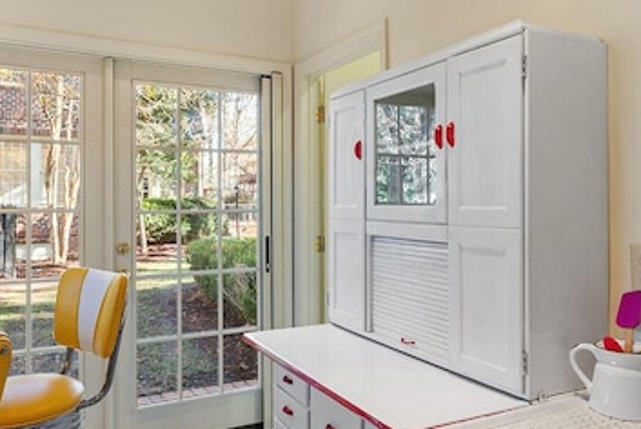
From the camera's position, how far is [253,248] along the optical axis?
3270 millimetres

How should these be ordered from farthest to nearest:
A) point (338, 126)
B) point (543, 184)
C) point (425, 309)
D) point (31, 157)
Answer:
point (31, 157) > point (338, 126) > point (425, 309) > point (543, 184)

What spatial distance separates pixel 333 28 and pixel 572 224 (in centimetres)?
180

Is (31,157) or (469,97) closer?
(469,97)

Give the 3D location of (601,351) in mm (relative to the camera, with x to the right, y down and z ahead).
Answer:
(674, 327, 1358)

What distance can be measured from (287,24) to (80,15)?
3.66ft

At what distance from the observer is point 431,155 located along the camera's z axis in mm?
1747

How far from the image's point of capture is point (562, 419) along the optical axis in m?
1.31

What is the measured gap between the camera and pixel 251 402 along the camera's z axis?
3.27 m

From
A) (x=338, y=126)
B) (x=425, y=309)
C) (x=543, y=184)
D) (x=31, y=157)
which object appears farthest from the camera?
(x=31, y=157)

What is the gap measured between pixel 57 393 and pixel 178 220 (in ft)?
4.60

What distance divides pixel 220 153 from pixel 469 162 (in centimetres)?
190

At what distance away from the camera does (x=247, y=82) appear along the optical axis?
3.24 m

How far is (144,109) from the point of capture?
118 inches

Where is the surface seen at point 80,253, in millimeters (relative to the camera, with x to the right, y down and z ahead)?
(-1202, 193, 2854)

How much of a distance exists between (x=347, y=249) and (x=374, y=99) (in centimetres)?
59

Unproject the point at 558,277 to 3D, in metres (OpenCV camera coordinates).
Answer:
(0.61, 0.16, 1.45)

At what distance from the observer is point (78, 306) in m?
2.06

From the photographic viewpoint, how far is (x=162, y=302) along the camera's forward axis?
3057 millimetres

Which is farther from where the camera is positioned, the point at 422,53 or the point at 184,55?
the point at 184,55

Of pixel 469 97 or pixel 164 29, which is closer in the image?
pixel 469 97

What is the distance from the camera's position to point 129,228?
295cm

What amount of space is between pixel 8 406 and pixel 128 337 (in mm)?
1275
